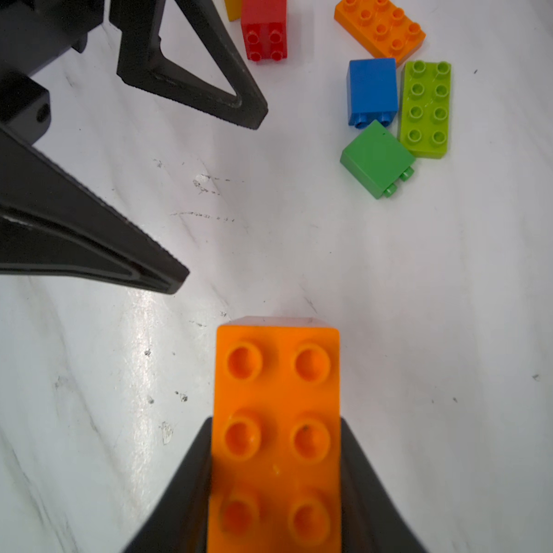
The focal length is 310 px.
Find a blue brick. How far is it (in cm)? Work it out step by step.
Location: (373, 102)
Endpoints: (371, 59), (373, 120)
Apparent span = √((373 − 371)² + (120 − 59)²) = 61 px
True span ≈ 4.0 cm
Distance from the camera = focal length × true span ÷ apparent span = 310 × 4.0 ÷ 61 = 20.3 cm
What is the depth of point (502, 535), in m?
0.186
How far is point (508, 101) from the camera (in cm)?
22.1
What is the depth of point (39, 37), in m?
0.100
